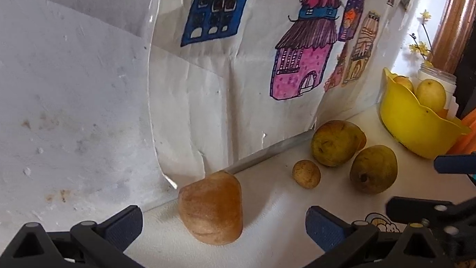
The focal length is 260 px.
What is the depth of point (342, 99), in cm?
30.6
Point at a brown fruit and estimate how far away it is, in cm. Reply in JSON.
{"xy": [210, 208], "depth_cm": 14.5}
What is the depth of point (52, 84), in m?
0.089
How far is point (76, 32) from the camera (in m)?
0.083
